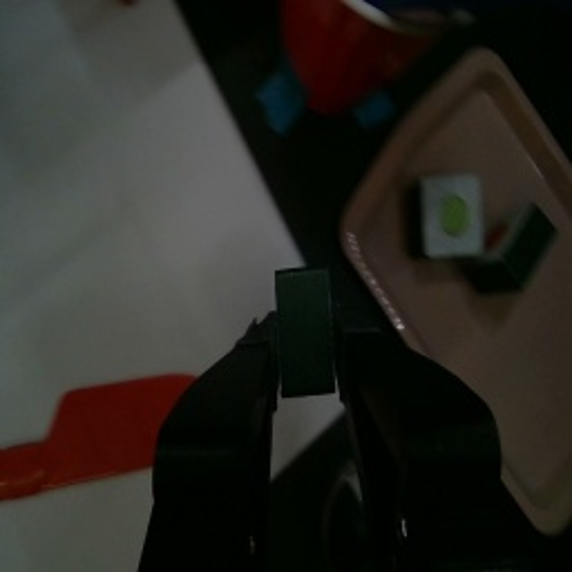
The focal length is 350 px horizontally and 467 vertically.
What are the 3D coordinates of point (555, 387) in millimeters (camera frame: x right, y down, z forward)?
(186, 53, 241)

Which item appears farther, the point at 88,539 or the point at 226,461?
the point at 88,539

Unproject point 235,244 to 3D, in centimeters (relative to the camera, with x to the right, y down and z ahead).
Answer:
(-3.2, -1.9, 21.3)

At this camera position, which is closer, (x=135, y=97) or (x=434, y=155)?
(x=135, y=97)

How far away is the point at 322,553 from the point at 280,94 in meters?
0.216

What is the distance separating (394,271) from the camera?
22.8cm

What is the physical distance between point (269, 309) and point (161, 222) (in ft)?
0.245

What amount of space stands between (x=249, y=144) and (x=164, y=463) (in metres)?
0.173

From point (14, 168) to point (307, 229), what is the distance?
0.171 meters

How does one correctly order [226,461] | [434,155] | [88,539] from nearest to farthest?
[226,461], [88,539], [434,155]

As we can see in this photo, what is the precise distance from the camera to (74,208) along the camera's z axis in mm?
201

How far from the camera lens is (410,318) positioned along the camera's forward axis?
22.8cm

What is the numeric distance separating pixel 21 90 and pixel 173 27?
0.297ft

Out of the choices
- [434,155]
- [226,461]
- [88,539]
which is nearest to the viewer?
[226,461]

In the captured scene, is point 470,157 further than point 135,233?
Yes

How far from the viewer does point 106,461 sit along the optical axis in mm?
199

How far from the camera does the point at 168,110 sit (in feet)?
0.688

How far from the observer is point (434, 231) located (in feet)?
0.698

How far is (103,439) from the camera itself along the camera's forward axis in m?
0.199

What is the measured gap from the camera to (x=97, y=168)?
0.666 ft

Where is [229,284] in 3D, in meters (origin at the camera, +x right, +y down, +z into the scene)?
(-0.036, -0.001, 0.211)

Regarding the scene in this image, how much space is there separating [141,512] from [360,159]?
0.209 m

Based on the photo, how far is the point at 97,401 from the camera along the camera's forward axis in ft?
0.653
